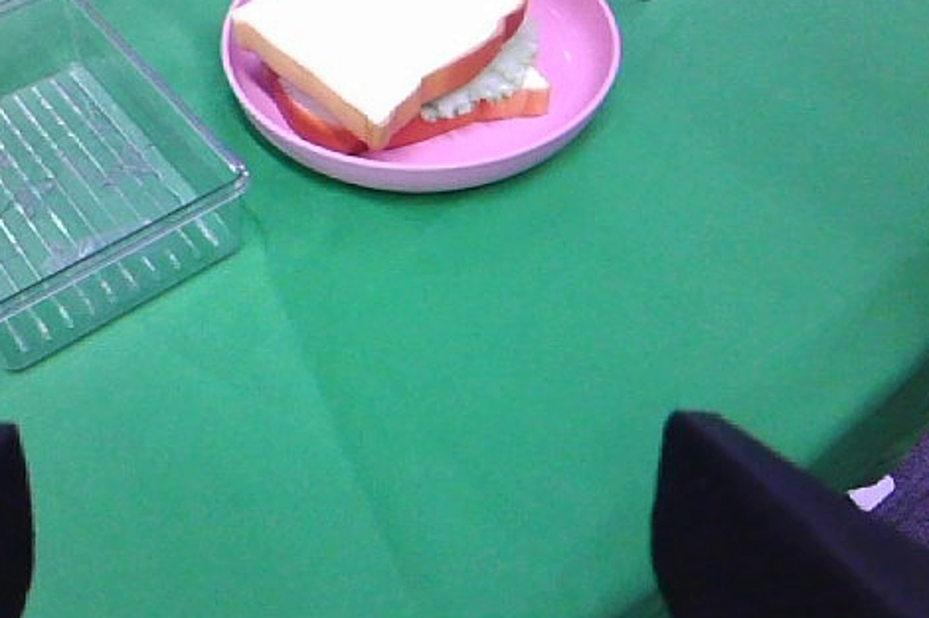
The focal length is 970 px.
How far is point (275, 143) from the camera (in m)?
0.49
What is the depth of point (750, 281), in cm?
44.7
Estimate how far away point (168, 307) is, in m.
0.45
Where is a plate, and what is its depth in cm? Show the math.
Position in the image: (471, 154)
Opposite edges: (222, 54), (619, 54)
Apparent span = 619 − 222 = 397 px
True span ≈ 20.8 cm
Distance from the camera = focal length × true span ÷ apparent span = 970 × 20.8 ÷ 397 = 50.8 cm
